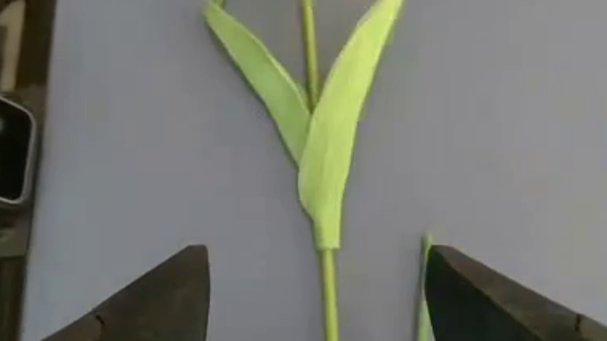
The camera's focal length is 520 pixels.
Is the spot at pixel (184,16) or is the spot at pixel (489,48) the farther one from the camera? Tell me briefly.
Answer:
The spot at pixel (184,16) is more distant.
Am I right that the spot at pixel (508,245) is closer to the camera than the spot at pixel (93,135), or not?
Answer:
yes
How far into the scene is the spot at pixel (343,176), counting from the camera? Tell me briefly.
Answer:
Its depth is about 190 millimeters.
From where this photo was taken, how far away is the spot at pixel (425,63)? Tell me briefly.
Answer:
Depth: 203 millimeters.
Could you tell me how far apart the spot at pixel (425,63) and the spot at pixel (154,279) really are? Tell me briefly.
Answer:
Close to 150 millimeters.
